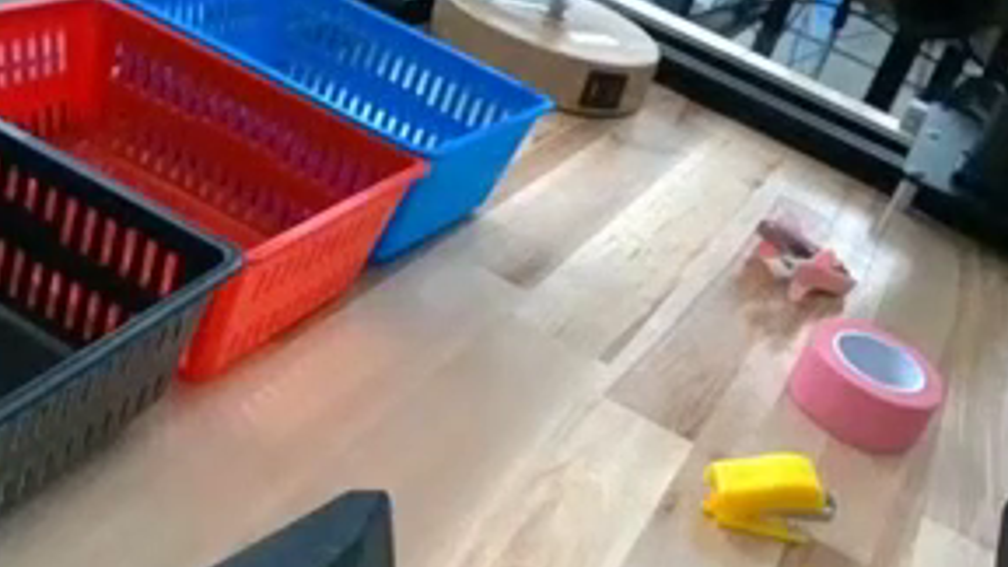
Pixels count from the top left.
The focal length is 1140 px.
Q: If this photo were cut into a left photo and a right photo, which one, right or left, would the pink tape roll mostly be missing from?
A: Left.
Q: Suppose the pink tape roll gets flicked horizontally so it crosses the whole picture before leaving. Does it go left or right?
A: Left.
